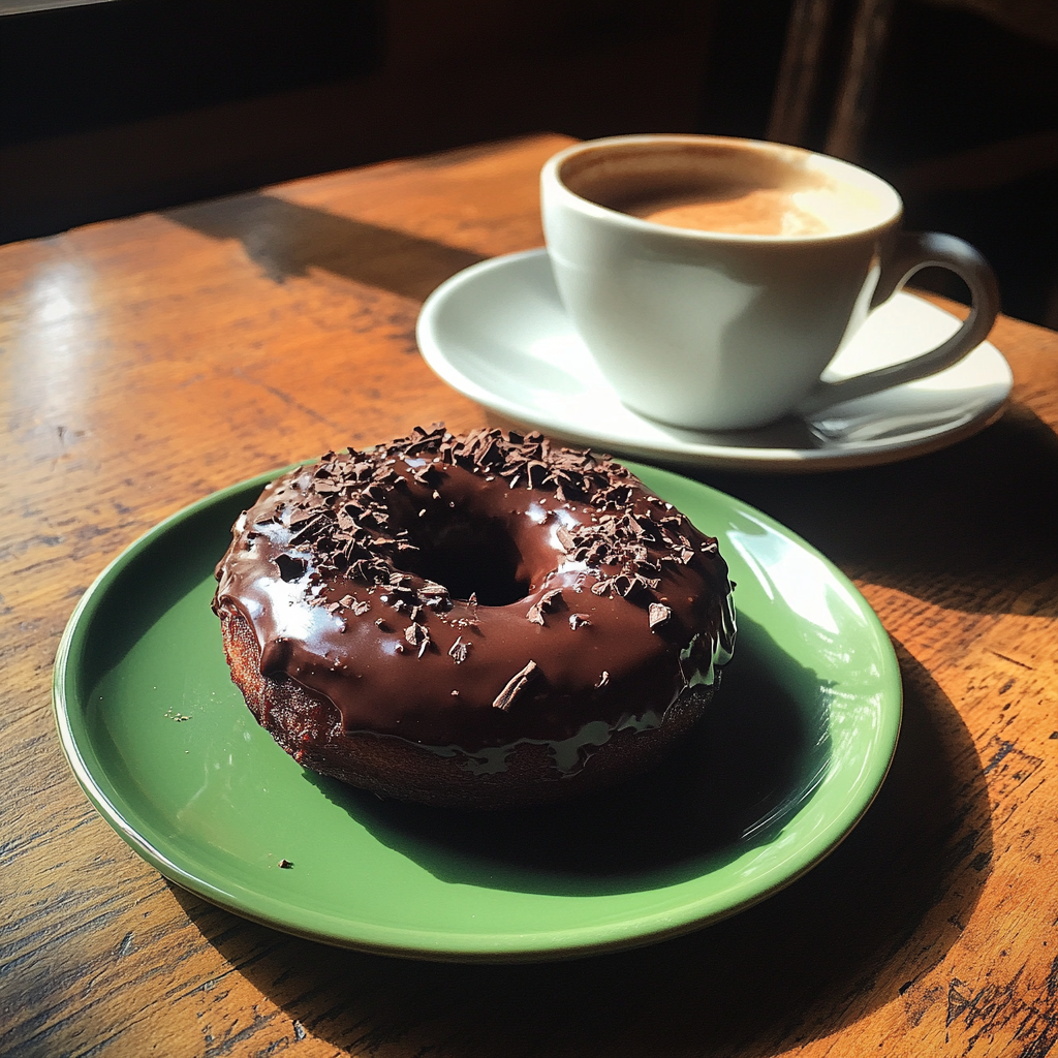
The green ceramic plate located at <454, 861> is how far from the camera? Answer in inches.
I'd estimate 10.8 in.
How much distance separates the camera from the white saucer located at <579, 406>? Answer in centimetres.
42.6 cm, roughly.
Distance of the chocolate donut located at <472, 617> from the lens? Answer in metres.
Close to 0.287 m.
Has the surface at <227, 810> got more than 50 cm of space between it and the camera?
no
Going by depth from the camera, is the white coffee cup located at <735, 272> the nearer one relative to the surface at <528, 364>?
yes
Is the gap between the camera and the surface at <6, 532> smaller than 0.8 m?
yes
